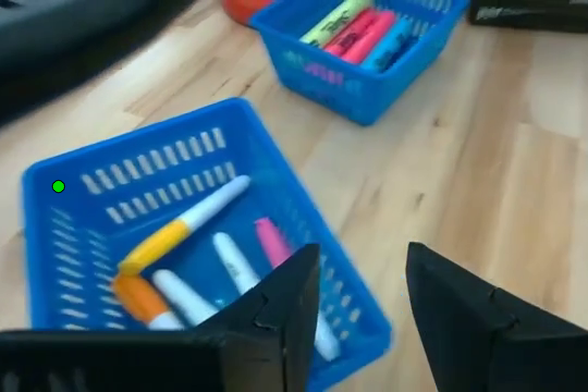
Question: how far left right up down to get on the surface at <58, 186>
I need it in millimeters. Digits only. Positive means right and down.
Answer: [-145, -3]

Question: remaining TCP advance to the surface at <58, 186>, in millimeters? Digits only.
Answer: 65

